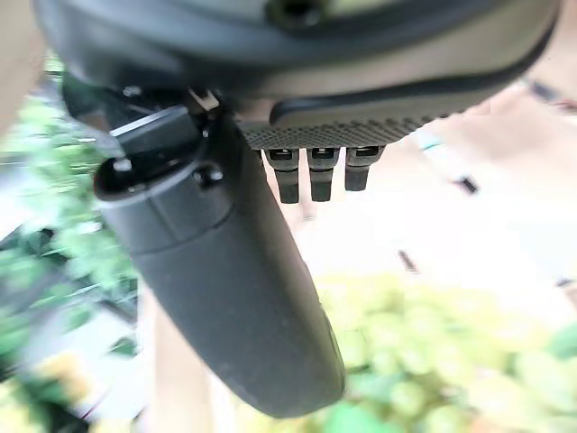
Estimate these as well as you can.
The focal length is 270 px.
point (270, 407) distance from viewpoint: 8.6 centimetres.
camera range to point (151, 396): 22.9 centimetres.
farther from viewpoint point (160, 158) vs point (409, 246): Point (409, 246).
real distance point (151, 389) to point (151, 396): 0.5 centimetres.
